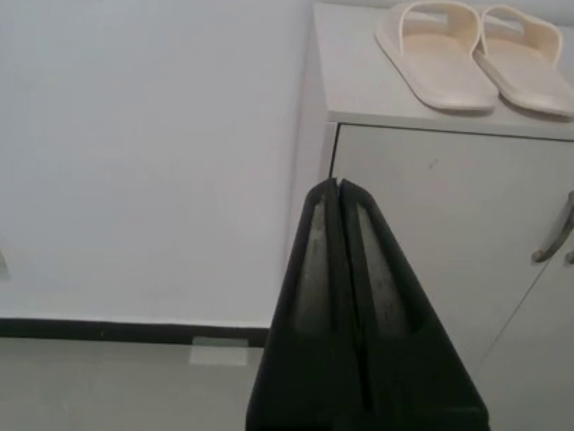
Q1. What distance is the point at (56, 252) from the camera at?
A1. 67.7cm

Q2. What's the camera depth reading for the point at (221, 207)?
A2. 62.4cm

Q3. In the actual world, the point at (223, 353) is how far from the point at (346, 49)?
A3. 61.7cm

Q4. Can you see whether the point at (346, 49) or the point at (278, 121) is farther from the camera?
A4. the point at (278, 121)

Q5. Looking at this photo, what's the depth of the point at (380, 59)?
A5. 35.1cm

